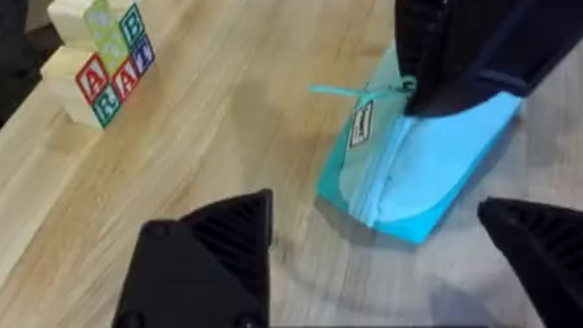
point column 328, row 106 camera distance	38.0 centimeters
point column 222, row 69 depth estimate	41.3 centimeters
point column 519, row 238/point column 338, row 267 closer to camera	point column 519, row 238
range to point column 93, row 288	29.9 centimeters
point column 394, row 324 depth from viewpoint	27.7 centimeters
